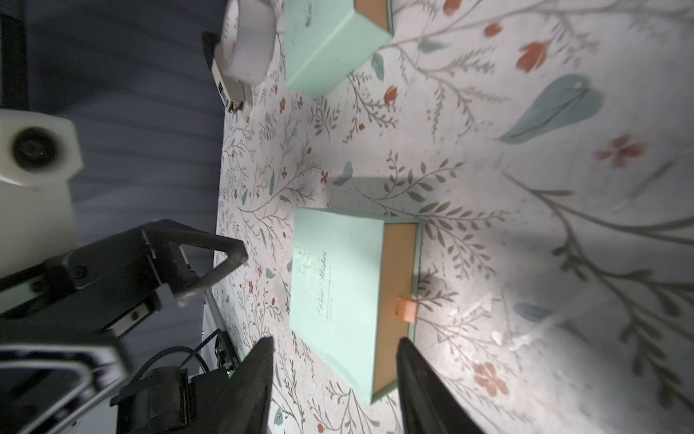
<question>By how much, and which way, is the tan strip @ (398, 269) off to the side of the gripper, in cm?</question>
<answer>3.3 cm to the right</answer>
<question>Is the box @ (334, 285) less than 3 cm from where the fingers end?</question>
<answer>nope</answer>
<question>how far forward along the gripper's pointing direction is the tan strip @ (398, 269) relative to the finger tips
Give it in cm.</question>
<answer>roughly 4.5 cm</answer>
